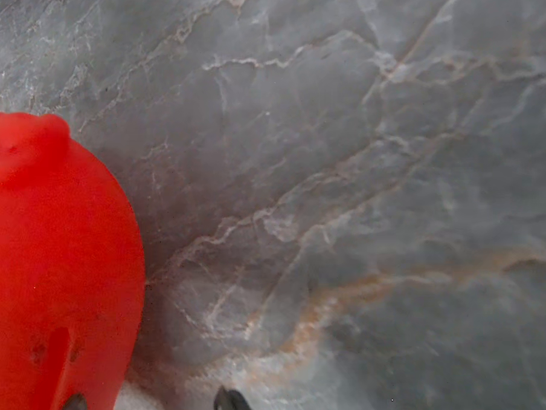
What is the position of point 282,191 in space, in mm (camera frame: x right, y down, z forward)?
(1, -4, 124)

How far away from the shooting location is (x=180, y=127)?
0.140m

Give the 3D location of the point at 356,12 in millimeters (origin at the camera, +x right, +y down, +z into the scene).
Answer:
(21, -48, 117)

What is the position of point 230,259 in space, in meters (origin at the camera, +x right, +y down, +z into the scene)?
(-0.014, 0.016, 0.130)

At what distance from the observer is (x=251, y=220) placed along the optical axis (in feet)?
0.418

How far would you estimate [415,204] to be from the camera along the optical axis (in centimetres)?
11.0

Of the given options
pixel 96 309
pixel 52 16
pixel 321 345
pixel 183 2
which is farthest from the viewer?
pixel 52 16

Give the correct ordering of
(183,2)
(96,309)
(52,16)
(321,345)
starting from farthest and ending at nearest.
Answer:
1. (52,16)
2. (183,2)
3. (321,345)
4. (96,309)

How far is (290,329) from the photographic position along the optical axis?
0.121 meters

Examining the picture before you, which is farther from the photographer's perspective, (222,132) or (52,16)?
(52,16)

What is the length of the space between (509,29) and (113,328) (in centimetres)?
11.2

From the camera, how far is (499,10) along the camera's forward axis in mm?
105

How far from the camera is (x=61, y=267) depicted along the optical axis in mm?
88

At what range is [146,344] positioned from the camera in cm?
14.2

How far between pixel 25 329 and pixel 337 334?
78 millimetres

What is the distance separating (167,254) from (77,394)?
0.060 meters

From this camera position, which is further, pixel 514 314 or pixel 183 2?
pixel 183 2

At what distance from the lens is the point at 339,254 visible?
117 millimetres

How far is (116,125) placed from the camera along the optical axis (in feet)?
0.504

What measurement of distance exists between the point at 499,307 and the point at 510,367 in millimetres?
11

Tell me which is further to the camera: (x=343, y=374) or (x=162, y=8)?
(x=162, y=8)

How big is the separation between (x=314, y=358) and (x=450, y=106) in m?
0.067

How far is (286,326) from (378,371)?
0.078ft
